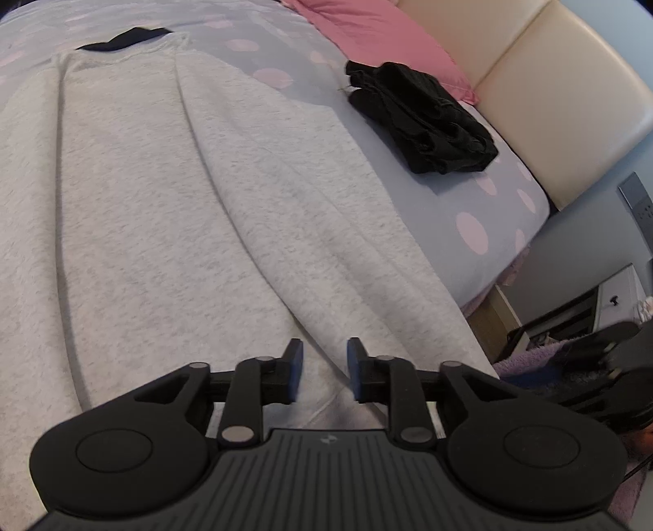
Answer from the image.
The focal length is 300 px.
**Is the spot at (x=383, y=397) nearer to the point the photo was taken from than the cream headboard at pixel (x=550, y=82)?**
yes

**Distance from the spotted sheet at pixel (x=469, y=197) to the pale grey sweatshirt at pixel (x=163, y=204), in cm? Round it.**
45

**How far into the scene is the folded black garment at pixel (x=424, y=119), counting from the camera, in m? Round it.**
0.40

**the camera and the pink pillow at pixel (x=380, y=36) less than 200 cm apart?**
yes

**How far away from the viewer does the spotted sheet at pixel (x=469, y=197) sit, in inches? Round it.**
18

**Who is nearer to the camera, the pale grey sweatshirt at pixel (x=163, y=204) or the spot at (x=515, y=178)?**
pale grey sweatshirt at pixel (x=163, y=204)

